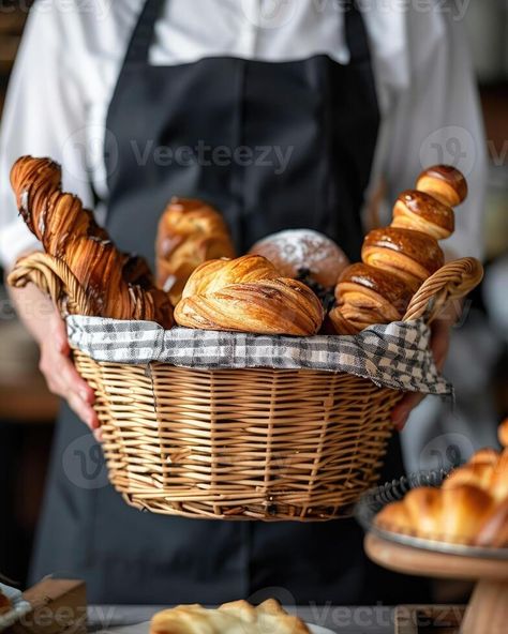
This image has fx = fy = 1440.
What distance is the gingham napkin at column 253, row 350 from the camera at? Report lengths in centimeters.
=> I'd estimate 126.6 cm.
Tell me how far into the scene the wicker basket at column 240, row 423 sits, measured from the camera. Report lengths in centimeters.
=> I'd say 132.3 cm.
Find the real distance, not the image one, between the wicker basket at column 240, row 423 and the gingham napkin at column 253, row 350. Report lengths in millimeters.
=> My estimate is 89 mm.
